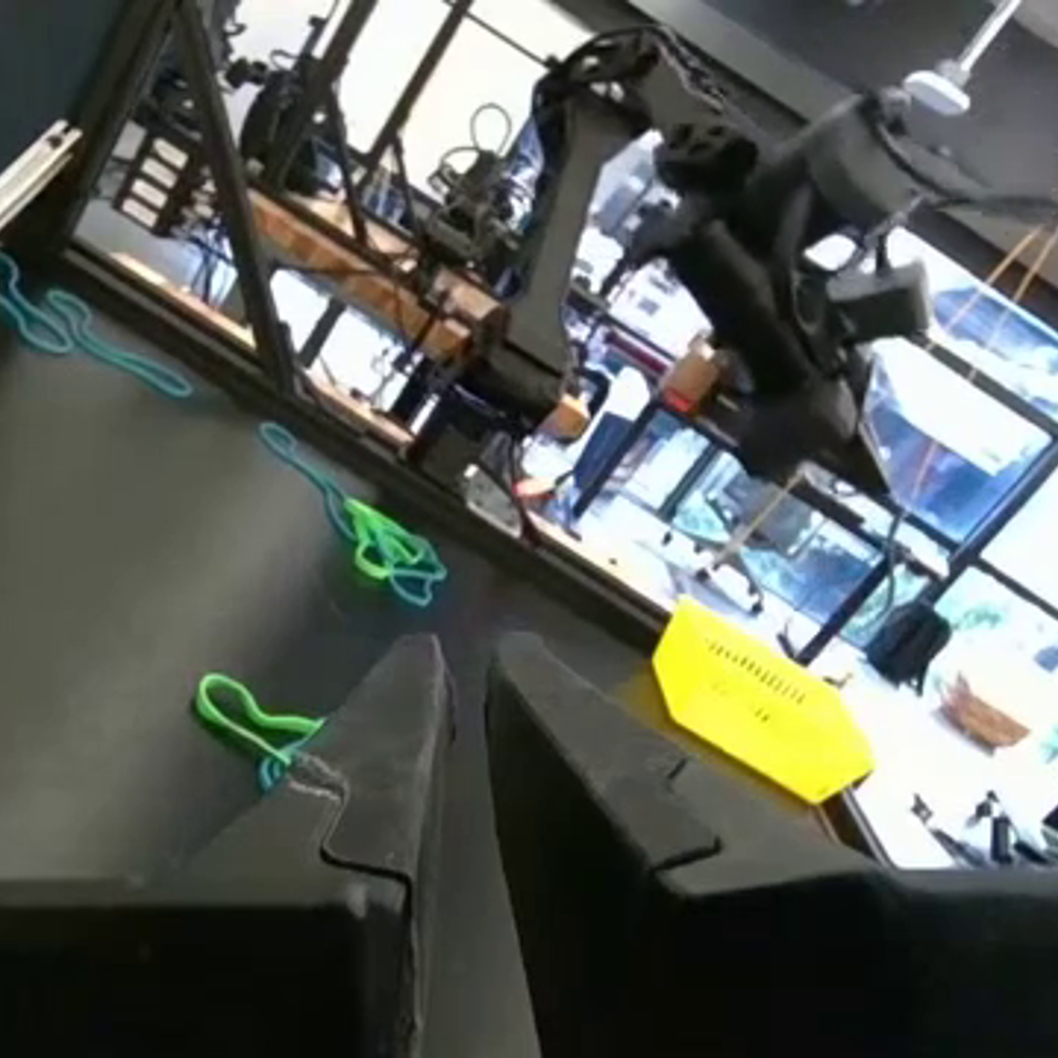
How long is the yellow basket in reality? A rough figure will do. 16 centimeters.
